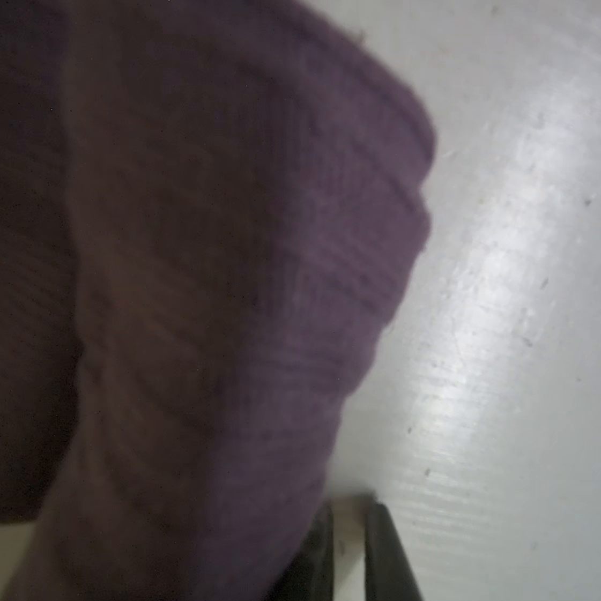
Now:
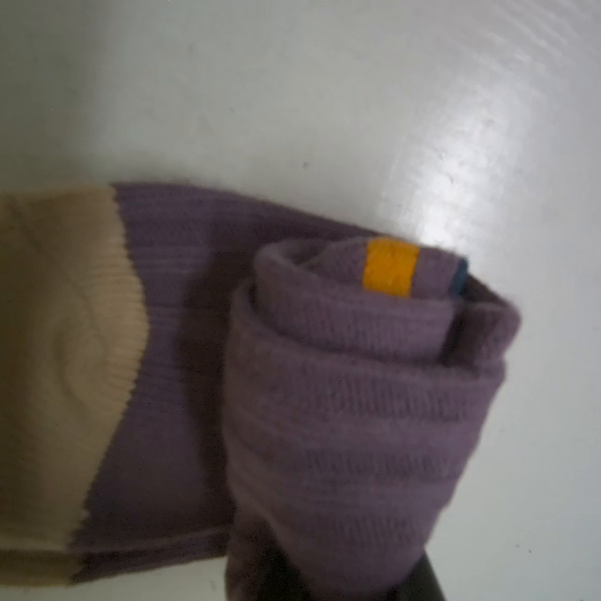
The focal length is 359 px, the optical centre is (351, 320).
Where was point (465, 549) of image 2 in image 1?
out of view
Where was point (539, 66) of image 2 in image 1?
out of view
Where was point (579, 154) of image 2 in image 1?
out of view
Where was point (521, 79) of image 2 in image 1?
out of view
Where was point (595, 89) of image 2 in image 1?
out of view
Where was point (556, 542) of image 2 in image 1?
out of view
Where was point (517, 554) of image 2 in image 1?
out of view
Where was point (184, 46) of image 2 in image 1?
out of view
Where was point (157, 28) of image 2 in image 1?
out of view
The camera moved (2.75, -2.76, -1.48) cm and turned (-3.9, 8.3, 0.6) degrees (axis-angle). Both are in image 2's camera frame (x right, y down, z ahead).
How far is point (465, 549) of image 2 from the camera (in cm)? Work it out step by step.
Match in image 1: out of view, so can't triangulate
Depth ≈ 13.8 cm
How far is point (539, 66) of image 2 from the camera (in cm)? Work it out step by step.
Match in image 1: out of view, so can't triangulate
Depth ≈ 8.8 cm
